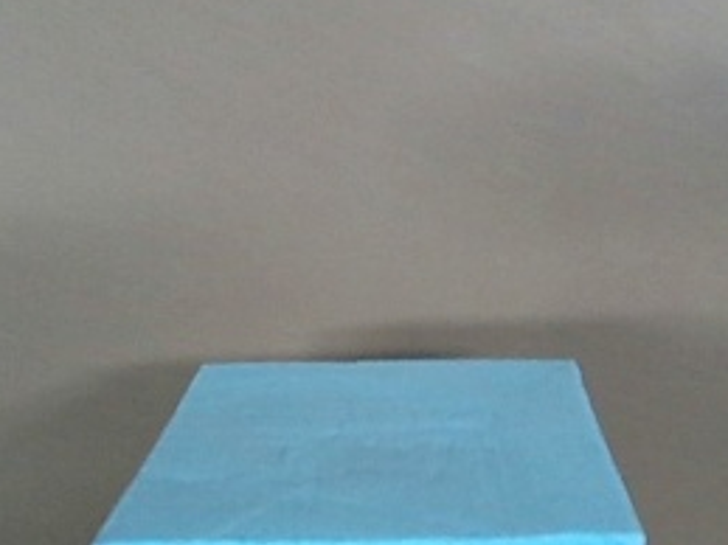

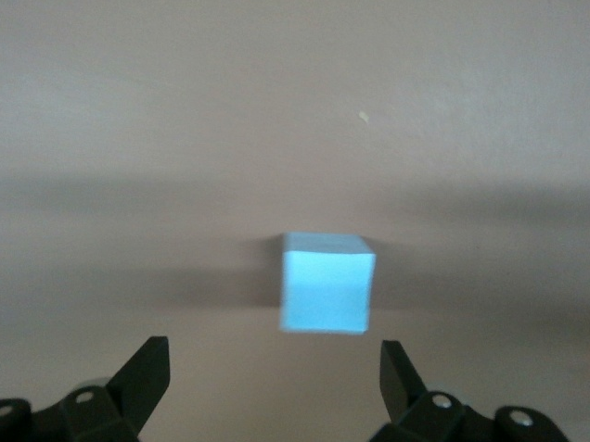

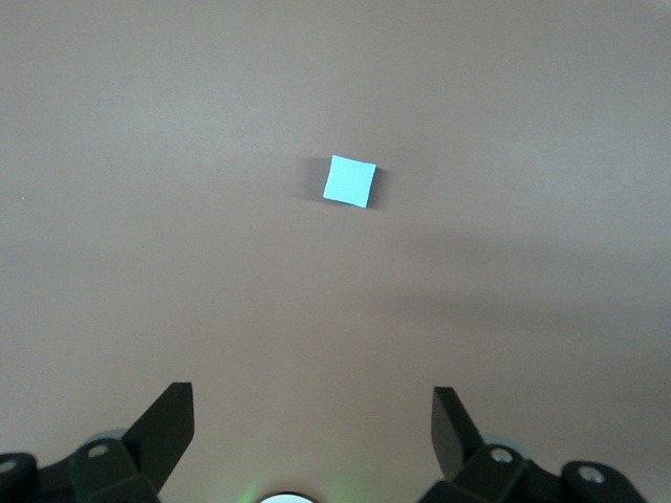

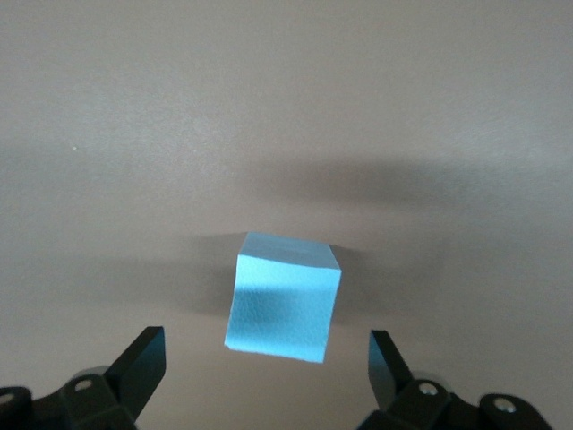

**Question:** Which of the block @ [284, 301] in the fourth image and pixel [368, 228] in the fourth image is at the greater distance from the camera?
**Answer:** pixel [368, 228] in the fourth image

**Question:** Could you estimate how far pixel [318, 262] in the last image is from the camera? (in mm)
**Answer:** 202

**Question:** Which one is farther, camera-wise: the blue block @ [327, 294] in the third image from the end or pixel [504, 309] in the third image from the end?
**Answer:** pixel [504, 309] in the third image from the end

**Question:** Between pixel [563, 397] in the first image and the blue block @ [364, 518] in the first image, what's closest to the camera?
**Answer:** blue block @ [364, 518] in the first image

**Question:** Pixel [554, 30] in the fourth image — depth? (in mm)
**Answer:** 237

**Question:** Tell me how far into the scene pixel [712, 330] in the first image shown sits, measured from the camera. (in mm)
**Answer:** 209

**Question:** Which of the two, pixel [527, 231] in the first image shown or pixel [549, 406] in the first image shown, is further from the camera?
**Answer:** pixel [527, 231] in the first image shown

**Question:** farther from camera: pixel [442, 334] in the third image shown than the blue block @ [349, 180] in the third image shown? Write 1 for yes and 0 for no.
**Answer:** 1

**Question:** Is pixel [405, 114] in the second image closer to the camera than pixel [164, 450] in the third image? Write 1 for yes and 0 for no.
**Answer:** 0

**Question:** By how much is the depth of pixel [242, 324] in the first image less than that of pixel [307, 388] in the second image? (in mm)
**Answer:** 121

